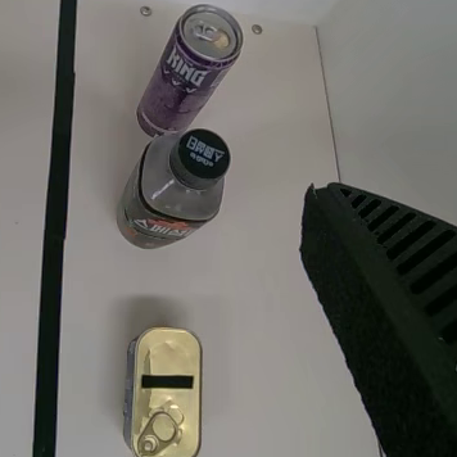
Prompt: The black cap seen at (200, 155): how wide?
[A] 0.2 in [B] 0.4 in [C] 0.8 in [D] 1.6 in
Response: D

Prompt: I'm trying to figure out if the purple can seen at (204, 46) or the black cap seen at (200, 155) is closer to the camera. Which?
[A] the black cap [B] the purple can
Response: A

Prompt: I want to know how far the tin seen at (163, 360) is from the camera.
[A] 33.2 in [B] 16.0 in
Response: B

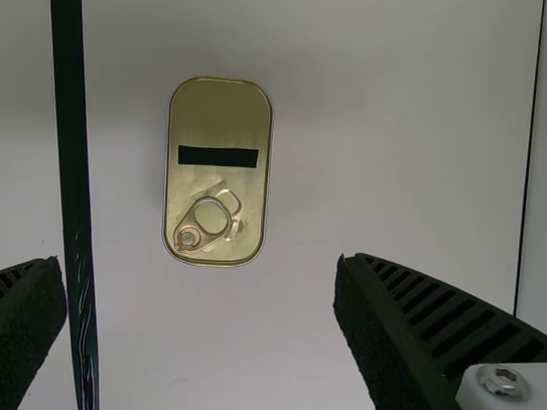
Prompt: The gold-lidded tin seen at (220, 131): how wide?
[A] 4.6 in [B] 2.2 in [C] 3.2 in
Response: B

Prompt: I want to know how far the plain black strip seen at (190, 155) is from the camera.
[A] 13.8 in [B] 8.4 in
Response: B

